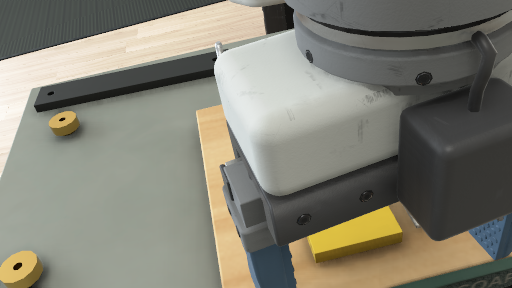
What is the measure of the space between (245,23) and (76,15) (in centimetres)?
111.6

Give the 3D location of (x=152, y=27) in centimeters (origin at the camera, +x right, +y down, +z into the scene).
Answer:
(-56.1, -63.1, 261.8)

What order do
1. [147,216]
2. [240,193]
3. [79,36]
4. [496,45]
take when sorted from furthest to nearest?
[79,36] > [147,216] > [240,193] > [496,45]

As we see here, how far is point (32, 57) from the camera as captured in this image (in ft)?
8.41

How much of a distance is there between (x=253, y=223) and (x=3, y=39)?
10.089 feet

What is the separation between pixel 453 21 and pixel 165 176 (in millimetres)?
340

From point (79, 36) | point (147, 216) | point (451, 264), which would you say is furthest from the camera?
point (79, 36)

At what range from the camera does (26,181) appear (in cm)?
44.3

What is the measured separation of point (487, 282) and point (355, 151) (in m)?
0.20

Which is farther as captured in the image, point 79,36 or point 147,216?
point 79,36

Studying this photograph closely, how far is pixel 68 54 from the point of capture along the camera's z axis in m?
2.52

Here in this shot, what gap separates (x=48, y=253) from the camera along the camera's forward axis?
37.1 centimetres

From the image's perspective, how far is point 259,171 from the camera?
13.2 cm

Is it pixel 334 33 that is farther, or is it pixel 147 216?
pixel 147 216

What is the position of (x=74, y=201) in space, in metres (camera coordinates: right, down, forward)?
(-0.155, 0.049, 0.412)

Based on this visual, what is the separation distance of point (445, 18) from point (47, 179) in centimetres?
41.1

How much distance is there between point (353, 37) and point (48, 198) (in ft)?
1.22

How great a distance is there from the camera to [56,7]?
305.3cm

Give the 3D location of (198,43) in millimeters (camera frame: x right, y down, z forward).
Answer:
(-284, -497, 2390)

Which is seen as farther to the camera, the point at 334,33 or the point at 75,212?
the point at 75,212

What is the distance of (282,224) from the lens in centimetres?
14.3

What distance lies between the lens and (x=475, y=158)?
0.12 metres

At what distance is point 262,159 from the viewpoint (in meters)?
0.13
